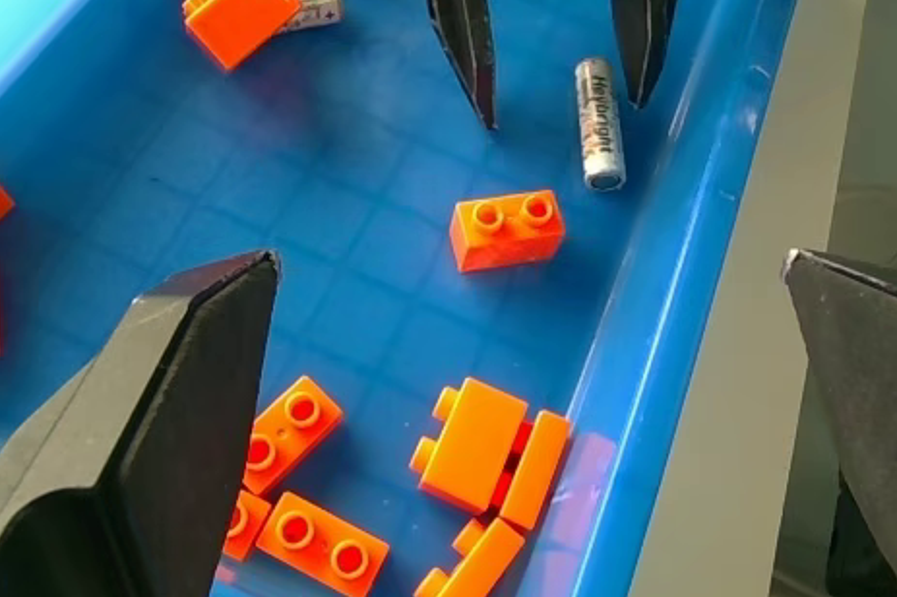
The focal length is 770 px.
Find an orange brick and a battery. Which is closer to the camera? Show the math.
Orange brick: pixel (307, 537), depth ≈ 17.7 cm
Battery: pixel (595, 80), depth ≈ 24.9 cm
Depths: 17.7 < 24.9
Closer: orange brick
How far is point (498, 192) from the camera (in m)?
0.24
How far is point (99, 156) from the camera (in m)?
0.23
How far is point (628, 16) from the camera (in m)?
0.24
